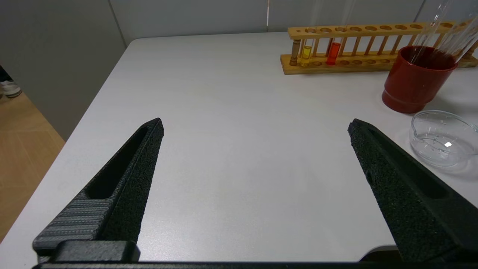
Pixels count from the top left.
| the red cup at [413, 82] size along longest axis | 12 centimetres |
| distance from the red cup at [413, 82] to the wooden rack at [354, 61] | 16 centimetres |
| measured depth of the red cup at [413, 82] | 37 centimetres |
